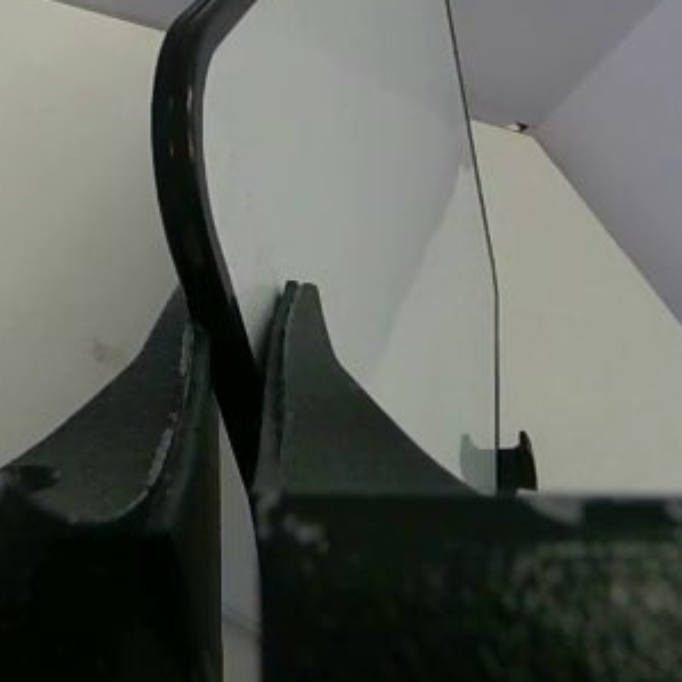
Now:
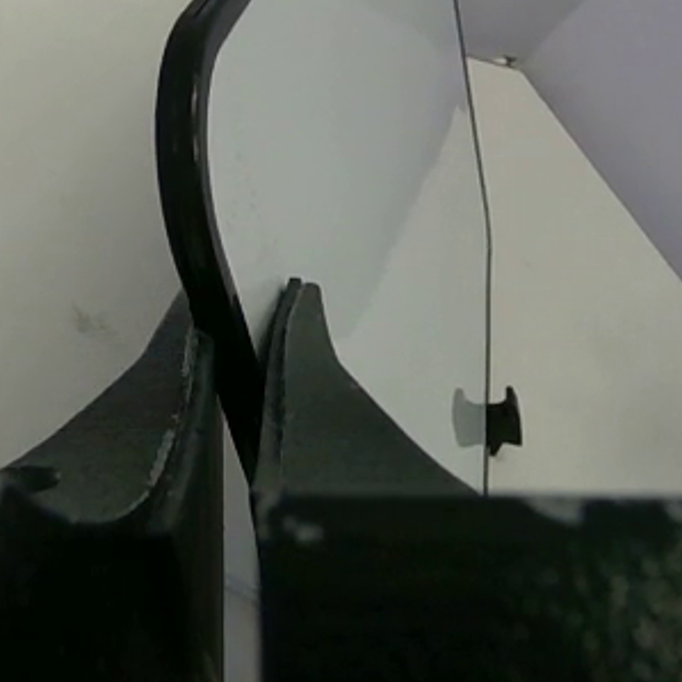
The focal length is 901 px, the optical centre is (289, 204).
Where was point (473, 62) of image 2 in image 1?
[478, 124]
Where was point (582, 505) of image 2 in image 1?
on the gripper
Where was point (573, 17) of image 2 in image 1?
[583, 85]
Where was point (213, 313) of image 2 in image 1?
on the gripper
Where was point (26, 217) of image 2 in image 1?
[46, 250]
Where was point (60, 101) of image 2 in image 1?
[82, 145]
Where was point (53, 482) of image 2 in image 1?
on the gripper
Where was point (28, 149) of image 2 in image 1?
[50, 187]
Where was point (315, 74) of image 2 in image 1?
[325, 69]
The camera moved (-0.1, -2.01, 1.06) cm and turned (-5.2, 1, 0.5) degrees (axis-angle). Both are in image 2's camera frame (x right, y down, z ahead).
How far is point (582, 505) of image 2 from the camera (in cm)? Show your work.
In image 1: it moves with the camera, so can't triangulate
Depth ~ 3.5 cm
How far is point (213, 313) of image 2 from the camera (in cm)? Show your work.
In image 1: it moves with the camera, so can't triangulate
Depth ~ 12.2 cm
